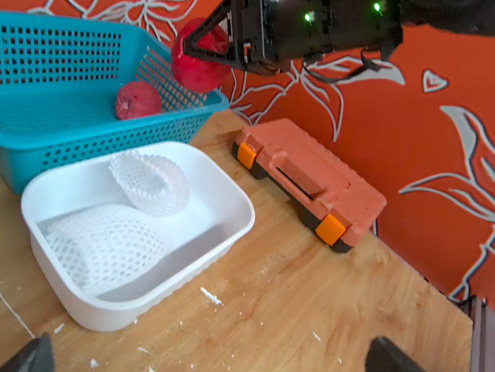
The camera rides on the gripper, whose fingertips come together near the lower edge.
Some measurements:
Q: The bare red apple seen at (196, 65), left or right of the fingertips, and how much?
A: 17mm to the left.
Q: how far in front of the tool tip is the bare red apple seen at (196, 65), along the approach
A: 299mm.
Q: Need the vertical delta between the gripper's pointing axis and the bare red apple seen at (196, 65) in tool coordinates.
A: 31mm up.
